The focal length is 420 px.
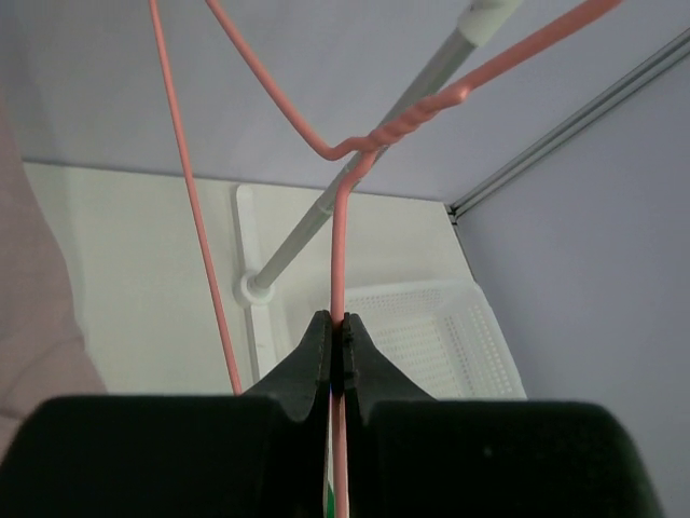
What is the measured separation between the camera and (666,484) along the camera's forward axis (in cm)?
74.0

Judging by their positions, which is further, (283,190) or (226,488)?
(283,190)

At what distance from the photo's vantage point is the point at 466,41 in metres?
0.28

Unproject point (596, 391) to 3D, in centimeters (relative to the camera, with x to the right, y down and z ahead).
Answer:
(49.8, 25.5, 82.8)

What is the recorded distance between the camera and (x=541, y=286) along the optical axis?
0.92 m

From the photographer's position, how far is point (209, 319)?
0.59 meters

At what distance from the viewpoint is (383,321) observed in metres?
0.75

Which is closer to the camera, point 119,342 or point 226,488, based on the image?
point 226,488

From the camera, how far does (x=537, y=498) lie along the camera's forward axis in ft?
0.10

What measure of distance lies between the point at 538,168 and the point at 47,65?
877 millimetres

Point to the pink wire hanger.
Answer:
(335, 237)

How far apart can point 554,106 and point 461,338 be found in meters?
0.47

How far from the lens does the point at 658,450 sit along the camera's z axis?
74.9 cm

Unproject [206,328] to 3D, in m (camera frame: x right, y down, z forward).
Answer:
(-0.195, 0.091, 0.583)

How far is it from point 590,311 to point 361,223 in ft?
1.61

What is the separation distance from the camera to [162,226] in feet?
2.01

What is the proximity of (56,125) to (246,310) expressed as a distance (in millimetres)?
336

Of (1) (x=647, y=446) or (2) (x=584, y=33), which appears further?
(1) (x=647, y=446)
